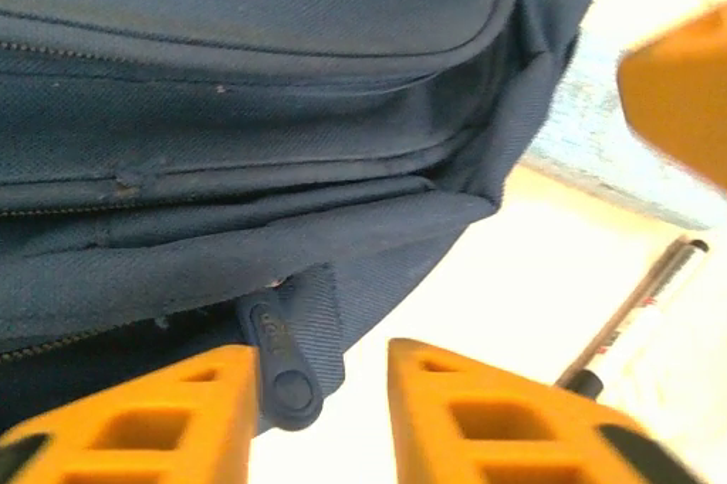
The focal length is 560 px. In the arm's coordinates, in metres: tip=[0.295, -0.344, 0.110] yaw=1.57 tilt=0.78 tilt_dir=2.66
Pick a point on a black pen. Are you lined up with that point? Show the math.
Black pen: at (636, 315)
Where the gripper would land if it went straight down: (256, 345)
Error right in the picture ≈ 0.201 m
Error up in the picture ≈ -0.001 m
Picture right, in the arm's axes = (cos(yaw), sin(yaw)) = (cos(1.57), sin(1.57)) = (0.001, 1.000)
Picture up, in the arm's axes = (-sin(yaw), cos(yaw)) = (-1.000, 0.001)
Move = error right * picture right + error up * picture up = 0.201 * (0.001, 1.000) + (-0.001) * (-1.000, 0.001) = (0.001, 0.201) m
Target = tip + move = (0.295, -0.344) + (0.001, 0.201) = (0.296, -0.143) m
Distance to move = sqrt(0.001^2 + 0.201^2) = 0.201 m
Lined up (within 0.02 m)? 0.201 >= 0.02, so no
